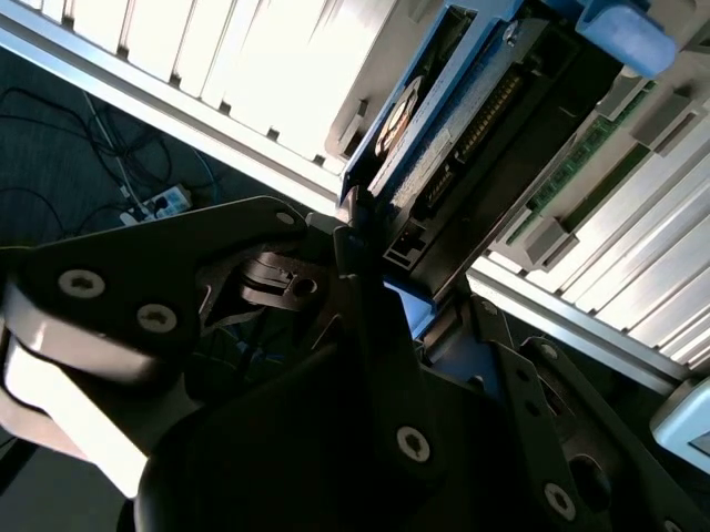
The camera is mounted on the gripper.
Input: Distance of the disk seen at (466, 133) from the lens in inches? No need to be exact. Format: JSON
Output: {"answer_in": 5}
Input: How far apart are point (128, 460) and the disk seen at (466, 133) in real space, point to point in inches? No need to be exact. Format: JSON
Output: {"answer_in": 4}
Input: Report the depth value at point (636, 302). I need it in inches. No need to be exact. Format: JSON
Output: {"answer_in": 15}
